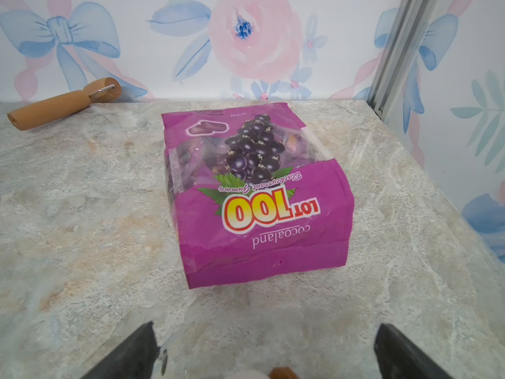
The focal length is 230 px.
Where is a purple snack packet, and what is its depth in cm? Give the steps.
Position in the image: (261, 199)
Opposite edges: (170, 201), (347, 181)
Span in the image = √((347 − 170)² + (201 − 181)²) = 178 px
Real span ≈ 13.6 cm
Distance from the camera = focal length × real span / span in the image = 230 × 13.6 / 178 = 17.6 cm
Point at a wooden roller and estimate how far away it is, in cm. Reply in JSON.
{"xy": [101, 90], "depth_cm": 33.9}
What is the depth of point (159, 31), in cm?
33.7
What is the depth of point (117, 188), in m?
0.248
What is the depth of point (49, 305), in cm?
17.0
